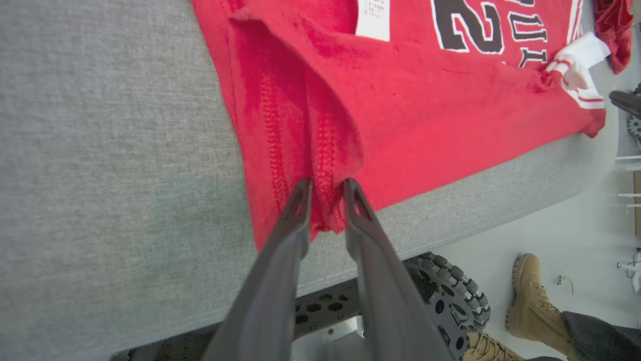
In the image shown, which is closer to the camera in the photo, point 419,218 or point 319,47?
point 319,47

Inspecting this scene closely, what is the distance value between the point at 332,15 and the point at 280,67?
4.3 centimetres

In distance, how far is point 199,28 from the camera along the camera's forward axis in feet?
0.319

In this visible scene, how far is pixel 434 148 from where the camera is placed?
160mm

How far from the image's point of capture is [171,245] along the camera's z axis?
10.3 centimetres

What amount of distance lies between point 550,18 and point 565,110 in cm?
9.3

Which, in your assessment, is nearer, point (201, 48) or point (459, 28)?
point (201, 48)

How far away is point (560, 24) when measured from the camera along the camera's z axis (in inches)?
9.14

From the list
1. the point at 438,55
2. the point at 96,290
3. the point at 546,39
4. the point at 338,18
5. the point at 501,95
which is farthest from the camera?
the point at 546,39

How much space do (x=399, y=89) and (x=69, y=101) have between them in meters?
0.144

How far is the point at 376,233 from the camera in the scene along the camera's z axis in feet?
0.253

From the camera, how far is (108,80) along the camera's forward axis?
86mm

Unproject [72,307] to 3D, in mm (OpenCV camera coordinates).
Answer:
(-97, 54, 89)

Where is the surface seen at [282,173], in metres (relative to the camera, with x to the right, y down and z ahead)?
(-0.018, 0.001, 0.114)

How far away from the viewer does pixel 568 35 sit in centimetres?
23.9

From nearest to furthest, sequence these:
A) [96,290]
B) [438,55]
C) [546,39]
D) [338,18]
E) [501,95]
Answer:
[96,290]
[338,18]
[438,55]
[501,95]
[546,39]

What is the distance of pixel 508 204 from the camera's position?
0.232 meters

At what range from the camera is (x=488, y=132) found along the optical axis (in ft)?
0.593

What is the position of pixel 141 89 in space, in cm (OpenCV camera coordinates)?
(-6.8, -3.1, 9.1)

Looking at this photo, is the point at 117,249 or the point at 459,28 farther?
the point at 459,28

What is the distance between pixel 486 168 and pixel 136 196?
227 mm

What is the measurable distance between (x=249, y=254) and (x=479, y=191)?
19.1 cm

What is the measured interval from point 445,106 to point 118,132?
6.80 inches
